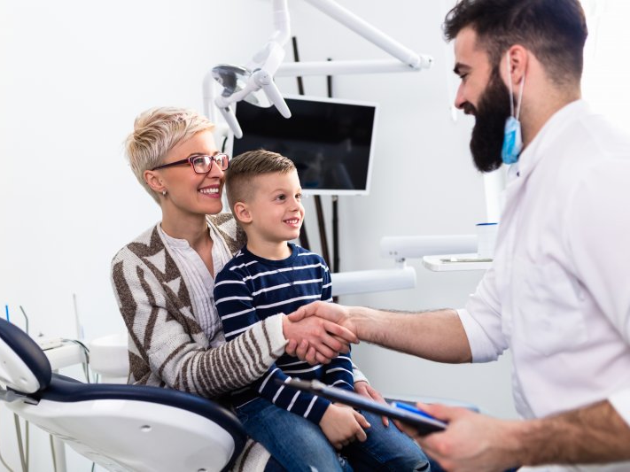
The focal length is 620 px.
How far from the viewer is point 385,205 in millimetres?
3114

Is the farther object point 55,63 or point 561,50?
point 55,63

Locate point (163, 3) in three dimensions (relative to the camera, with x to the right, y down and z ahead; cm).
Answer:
(-65, -100, 265)

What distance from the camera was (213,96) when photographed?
182 centimetres

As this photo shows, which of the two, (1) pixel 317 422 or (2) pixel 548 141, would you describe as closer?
(2) pixel 548 141

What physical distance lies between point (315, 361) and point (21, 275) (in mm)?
1295

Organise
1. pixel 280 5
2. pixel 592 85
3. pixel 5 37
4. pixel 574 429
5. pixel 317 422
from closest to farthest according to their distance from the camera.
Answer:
pixel 574 429, pixel 317 422, pixel 280 5, pixel 5 37, pixel 592 85

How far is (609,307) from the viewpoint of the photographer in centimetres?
84

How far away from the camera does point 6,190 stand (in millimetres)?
2048

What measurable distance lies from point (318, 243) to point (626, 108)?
1584 millimetres

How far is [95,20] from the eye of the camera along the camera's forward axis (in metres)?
2.36

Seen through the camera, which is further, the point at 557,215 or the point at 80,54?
the point at 80,54

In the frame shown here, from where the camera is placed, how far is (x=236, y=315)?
1.29m

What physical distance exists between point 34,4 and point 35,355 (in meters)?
1.63

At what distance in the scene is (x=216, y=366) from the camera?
1.17 meters

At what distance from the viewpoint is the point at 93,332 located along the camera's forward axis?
7.60 feet

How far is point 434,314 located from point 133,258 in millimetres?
654

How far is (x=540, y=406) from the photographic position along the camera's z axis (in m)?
0.96

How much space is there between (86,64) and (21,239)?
72cm

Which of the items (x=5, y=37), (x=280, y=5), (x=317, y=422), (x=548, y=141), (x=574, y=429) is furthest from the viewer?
(x=5, y=37)

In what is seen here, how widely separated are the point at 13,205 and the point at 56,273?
0.92 feet

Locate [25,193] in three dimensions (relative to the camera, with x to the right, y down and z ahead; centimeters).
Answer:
(-99, -15, 210)

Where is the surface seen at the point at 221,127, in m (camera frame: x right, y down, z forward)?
(-0.29, -0.34, 1.93)
